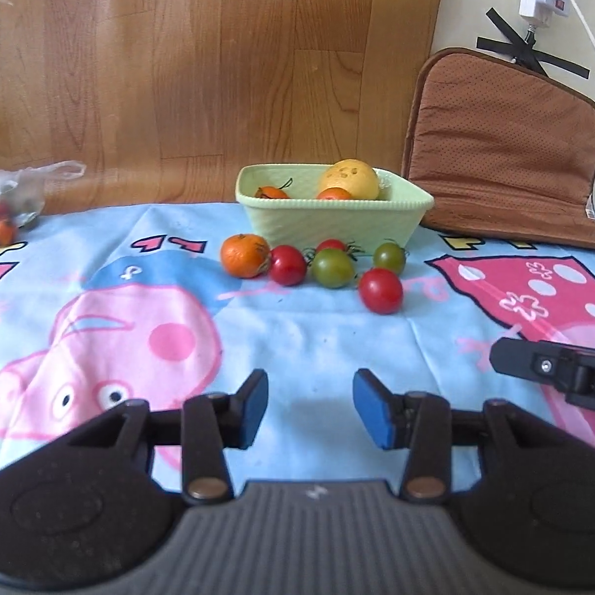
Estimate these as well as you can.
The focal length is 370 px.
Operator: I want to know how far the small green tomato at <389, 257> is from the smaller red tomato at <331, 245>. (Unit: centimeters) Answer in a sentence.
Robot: Going straight from the small green tomato at <389, 257> to the smaller red tomato at <331, 245> covers 4.7 centimeters.
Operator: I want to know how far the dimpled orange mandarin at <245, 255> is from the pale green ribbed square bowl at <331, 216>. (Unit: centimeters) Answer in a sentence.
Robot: Going straight from the dimpled orange mandarin at <245, 255> to the pale green ribbed square bowl at <331, 216> covers 7.4 centimeters.
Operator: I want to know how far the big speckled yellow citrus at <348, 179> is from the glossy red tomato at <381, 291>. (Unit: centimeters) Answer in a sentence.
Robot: Going straight from the big speckled yellow citrus at <348, 179> to the glossy red tomato at <381, 291> covers 18.1 centimeters.
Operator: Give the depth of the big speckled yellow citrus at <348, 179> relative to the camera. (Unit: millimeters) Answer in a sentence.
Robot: The range from the camera to the big speckled yellow citrus at <348, 179> is 373 millimeters.
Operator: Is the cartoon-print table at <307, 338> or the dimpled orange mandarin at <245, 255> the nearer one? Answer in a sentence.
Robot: Of the cartoon-print table at <307, 338> and the dimpled orange mandarin at <245, 255>, the camera is closer to the cartoon-print table.
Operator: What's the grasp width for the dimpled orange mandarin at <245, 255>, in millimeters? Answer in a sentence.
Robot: For the dimpled orange mandarin at <245, 255>, the width is 39 millimeters.
